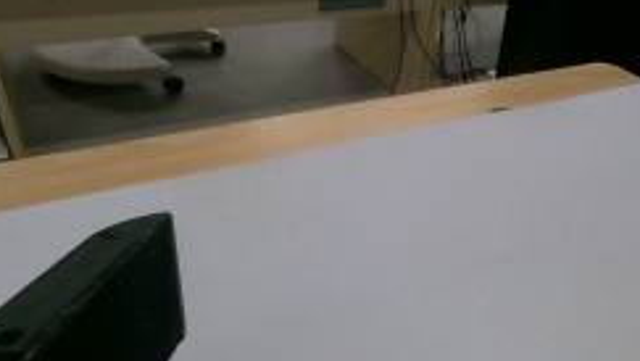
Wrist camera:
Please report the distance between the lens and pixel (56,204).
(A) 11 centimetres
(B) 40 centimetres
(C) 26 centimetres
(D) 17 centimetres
(B)
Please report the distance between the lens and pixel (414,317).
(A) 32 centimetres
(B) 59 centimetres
(A)
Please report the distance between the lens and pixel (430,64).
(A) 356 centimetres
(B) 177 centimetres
(B)
